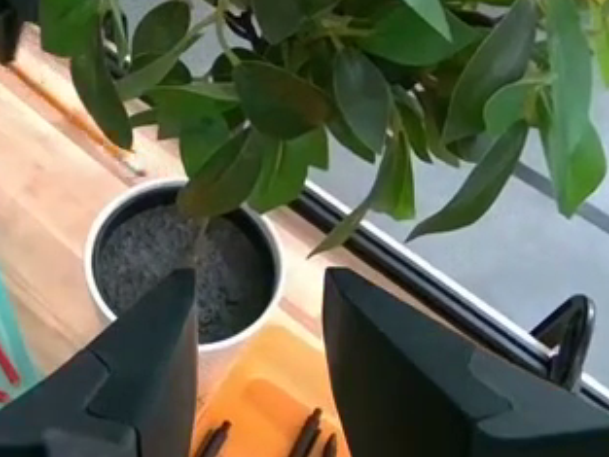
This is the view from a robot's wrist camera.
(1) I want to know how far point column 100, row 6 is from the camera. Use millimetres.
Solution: 188 millimetres.
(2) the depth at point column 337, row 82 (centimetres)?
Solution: 19.3 centimetres.
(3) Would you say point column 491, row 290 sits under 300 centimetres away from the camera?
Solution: Yes.
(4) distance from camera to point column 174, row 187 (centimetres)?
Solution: 44.1 centimetres.
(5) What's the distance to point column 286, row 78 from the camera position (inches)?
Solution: 7.2 inches.
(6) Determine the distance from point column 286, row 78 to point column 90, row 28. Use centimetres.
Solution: 6.4 centimetres.
